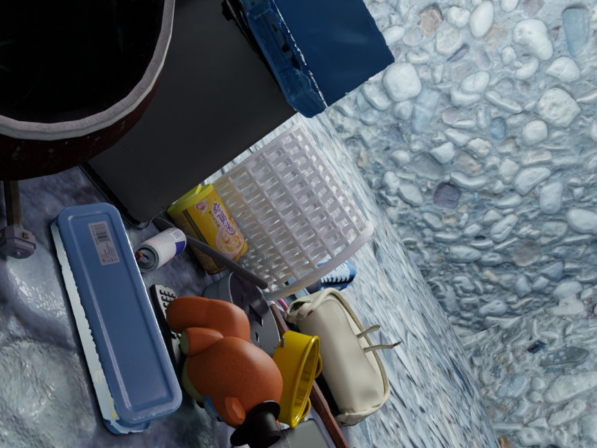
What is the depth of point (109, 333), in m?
0.54
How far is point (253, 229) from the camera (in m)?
1.08
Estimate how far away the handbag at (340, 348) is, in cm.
101.2
